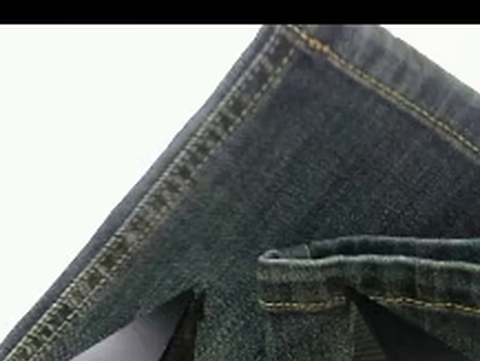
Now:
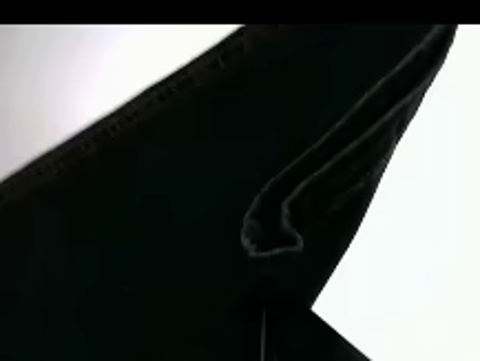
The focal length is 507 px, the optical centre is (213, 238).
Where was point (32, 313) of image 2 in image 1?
out of view
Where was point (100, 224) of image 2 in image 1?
out of view
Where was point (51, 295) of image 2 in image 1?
out of view
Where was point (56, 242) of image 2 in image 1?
out of view
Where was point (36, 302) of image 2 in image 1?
out of view
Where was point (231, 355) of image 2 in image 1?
on the gripper
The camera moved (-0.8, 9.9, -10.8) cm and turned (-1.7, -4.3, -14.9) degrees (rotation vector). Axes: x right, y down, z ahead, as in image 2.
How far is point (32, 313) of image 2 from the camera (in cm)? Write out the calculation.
Same point in image 1: out of view, so can't triangulate
Depth by eye ≈ 32.5 cm
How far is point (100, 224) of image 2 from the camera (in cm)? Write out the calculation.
Same point in image 1: out of view, so can't triangulate
Depth by eye ≈ 31.1 cm
